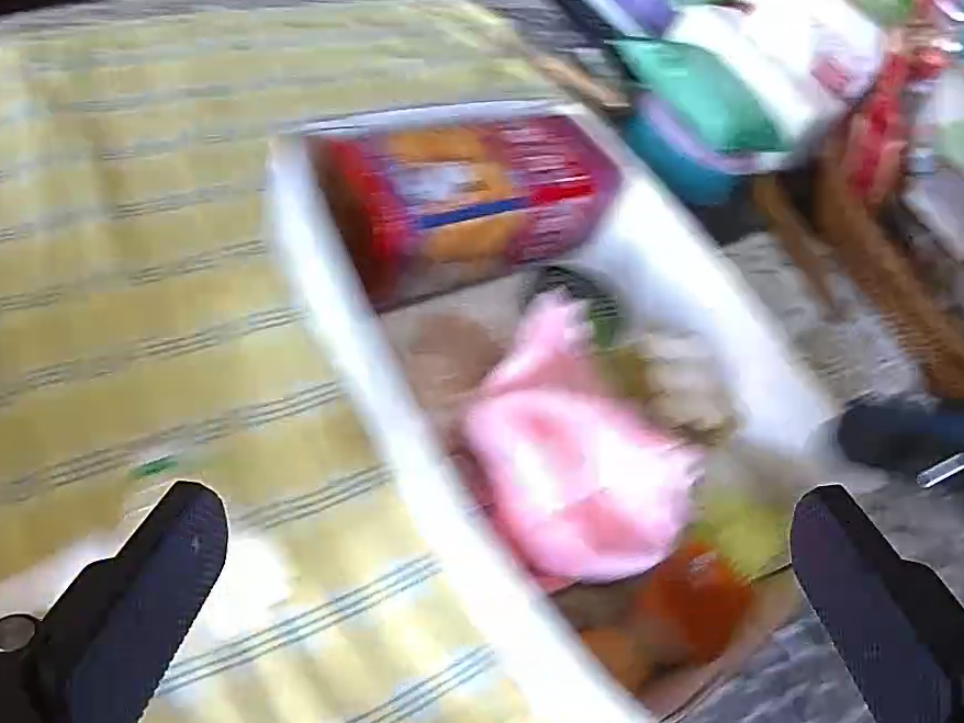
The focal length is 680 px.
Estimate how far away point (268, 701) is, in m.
0.218
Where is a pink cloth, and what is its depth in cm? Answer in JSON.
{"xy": [587, 489], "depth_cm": 26.0}
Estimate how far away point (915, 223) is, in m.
0.493
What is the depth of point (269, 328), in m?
0.324
